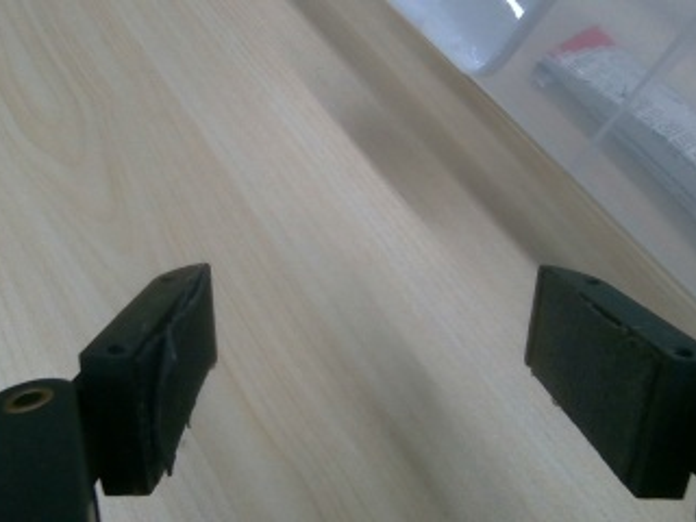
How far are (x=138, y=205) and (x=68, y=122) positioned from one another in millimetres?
52

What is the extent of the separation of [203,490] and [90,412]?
0.095 meters

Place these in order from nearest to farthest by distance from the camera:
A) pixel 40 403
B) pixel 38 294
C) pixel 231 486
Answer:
1. pixel 40 403
2. pixel 231 486
3. pixel 38 294

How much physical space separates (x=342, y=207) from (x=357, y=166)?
19 mm

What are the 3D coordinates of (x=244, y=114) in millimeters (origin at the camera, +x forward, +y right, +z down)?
(192, -42, -60)

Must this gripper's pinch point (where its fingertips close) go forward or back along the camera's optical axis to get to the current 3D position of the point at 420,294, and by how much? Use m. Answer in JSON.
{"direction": "forward", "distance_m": 0.054}

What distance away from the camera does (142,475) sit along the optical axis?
67 millimetres

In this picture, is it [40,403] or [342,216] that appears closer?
[40,403]

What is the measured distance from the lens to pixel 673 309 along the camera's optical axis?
0.166 meters

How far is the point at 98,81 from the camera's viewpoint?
198 millimetres

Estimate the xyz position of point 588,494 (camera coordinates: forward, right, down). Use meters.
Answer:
(0.146, 0.073, 0.071)

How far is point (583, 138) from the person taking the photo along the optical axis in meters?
0.188

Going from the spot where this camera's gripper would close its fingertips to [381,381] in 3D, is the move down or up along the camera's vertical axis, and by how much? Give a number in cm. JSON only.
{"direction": "down", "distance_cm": 3.3}

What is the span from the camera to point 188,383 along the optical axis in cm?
8.3

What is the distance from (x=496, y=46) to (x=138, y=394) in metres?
0.120

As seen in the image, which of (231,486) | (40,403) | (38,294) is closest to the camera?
(40,403)

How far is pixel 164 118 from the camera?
0.192 metres

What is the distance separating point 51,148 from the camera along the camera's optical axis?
18.7 cm

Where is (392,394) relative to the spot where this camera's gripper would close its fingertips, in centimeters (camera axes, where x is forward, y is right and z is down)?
(4.3, 1.1, 3.7)

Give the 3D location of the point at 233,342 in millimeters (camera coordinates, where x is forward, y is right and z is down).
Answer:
(161, -39, 28)

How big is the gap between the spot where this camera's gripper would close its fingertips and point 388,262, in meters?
0.059

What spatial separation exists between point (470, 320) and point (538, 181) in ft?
0.202

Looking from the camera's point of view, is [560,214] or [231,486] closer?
[231,486]

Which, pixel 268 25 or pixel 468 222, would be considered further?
pixel 268 25

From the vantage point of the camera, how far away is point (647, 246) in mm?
173

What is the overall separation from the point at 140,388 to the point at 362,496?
10.2 cm

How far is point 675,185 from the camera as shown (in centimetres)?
17.4
